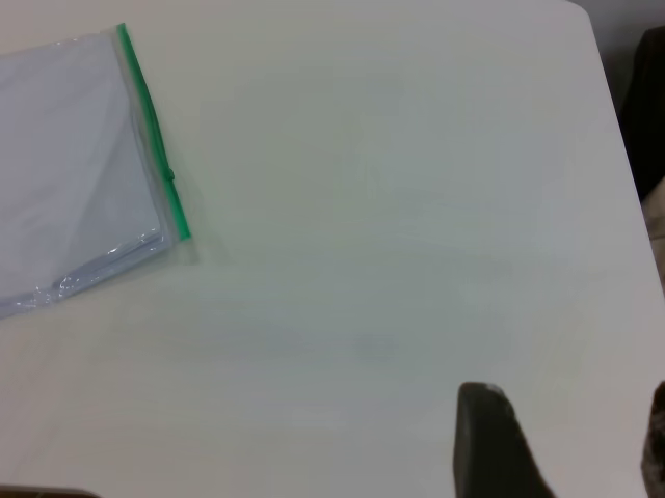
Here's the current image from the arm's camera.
the bag near [62, 175] distance from lens = 579 millimeters
the surface at [147, 419] distance from lens = 471 millimeters
range to the surface at [554, 199] = 581 millimeters
viewer distance to the surface at [94, 77] = 642 millimeters
the surface at [163, 375] vs the surface at [495, 56] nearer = The surface at [163, 375]
d(the surface at [163, 375], the bag near [62, 175]) = 220 millimeters
the surface at [442, 459] distance from viewpoint = 461 millimeters
